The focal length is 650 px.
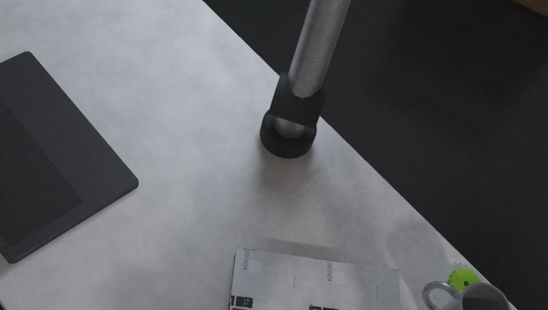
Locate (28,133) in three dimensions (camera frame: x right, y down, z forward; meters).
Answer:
(-0.361, -0.032, 0.953)

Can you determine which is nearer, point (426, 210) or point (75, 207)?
point (75, 207)

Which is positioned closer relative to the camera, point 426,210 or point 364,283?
point 364,283

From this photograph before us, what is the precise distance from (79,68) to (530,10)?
1.928 meters

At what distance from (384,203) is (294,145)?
0.548 ft

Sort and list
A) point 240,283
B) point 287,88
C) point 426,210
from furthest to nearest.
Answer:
point 426,210
point 287,88
point 240,283

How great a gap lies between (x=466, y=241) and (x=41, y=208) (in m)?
1.303

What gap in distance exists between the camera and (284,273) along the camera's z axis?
0.885m

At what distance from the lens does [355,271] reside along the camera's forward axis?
905mm

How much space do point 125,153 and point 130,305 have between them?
0.779 feet

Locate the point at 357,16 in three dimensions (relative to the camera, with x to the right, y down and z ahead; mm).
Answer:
(292, -484, 2260)

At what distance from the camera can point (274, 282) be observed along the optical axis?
0.876m

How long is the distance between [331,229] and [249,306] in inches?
7.34

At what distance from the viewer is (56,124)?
97.0cm

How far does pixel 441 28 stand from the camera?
2.299m

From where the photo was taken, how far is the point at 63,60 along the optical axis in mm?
1050

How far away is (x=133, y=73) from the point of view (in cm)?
106.0

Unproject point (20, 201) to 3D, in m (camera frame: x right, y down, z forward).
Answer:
(-0.351, 0.065, 0.894)

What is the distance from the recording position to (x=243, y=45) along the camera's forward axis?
113.2cm

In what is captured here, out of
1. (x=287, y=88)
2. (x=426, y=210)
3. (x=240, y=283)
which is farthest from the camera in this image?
(x=426, y=210)

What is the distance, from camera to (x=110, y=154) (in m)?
0.959

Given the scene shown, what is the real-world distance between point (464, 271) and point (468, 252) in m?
0.923

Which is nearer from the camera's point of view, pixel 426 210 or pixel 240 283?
pixel 240 283
